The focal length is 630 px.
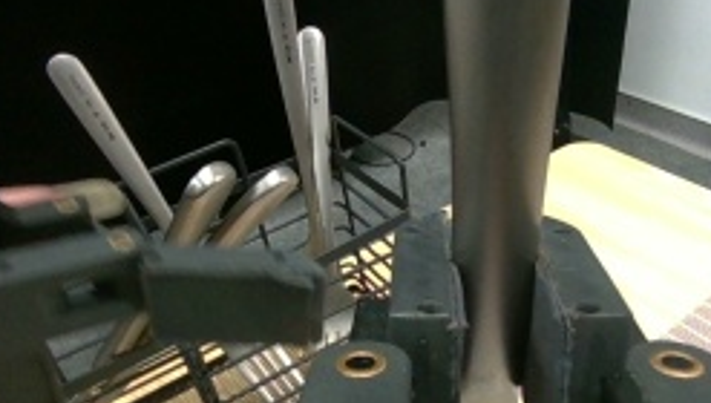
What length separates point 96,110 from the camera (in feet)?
0.877

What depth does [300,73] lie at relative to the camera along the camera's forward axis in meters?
0.303

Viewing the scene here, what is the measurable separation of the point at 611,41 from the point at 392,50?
0.497 m

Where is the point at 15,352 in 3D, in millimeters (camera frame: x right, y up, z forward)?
(-70, -32, 138)

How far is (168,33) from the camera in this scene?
45.73 inches

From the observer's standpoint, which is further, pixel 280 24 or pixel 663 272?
pixel 663 272

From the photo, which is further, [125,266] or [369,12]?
[369,12]

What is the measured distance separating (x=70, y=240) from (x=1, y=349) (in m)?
0.026

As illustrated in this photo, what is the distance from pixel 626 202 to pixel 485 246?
0.427 metres

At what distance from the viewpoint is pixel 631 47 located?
162.9 cm

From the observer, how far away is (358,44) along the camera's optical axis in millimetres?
1386

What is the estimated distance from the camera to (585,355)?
69 mm

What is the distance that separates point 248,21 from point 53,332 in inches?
45.73

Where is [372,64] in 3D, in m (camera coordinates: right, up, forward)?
(0.044, 0.308, 1.430)

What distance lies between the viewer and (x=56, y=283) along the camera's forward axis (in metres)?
0.135

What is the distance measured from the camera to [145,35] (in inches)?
44.96

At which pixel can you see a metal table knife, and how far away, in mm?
(499, 96), 62 mm

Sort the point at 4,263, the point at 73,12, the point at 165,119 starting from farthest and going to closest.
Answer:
the point at 165,119
the point at 73,12
the point at 4,263
